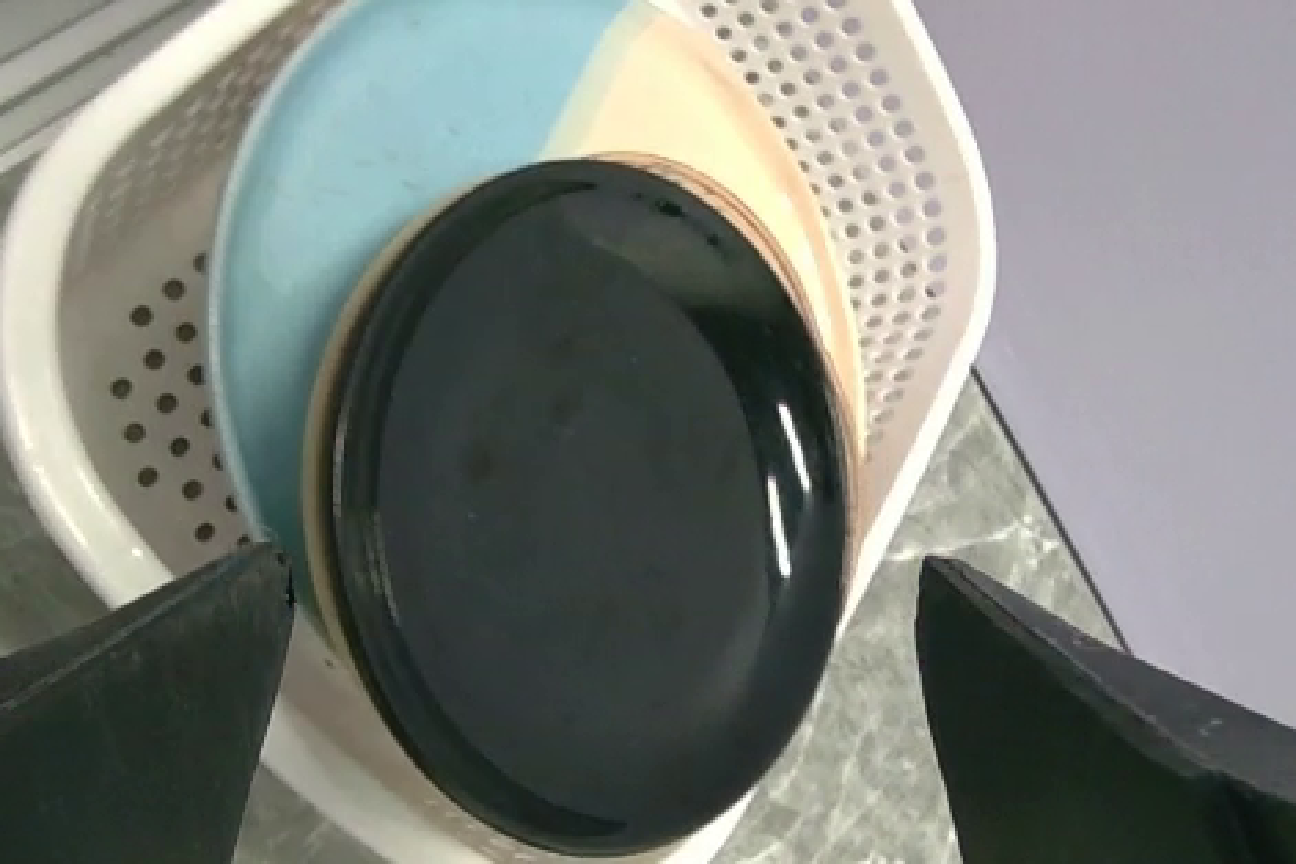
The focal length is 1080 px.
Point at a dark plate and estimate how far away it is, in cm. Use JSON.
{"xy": [590, 460], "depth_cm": 23.2}
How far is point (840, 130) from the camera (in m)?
0.450
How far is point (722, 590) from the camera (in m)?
0.251
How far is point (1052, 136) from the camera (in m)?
0.482
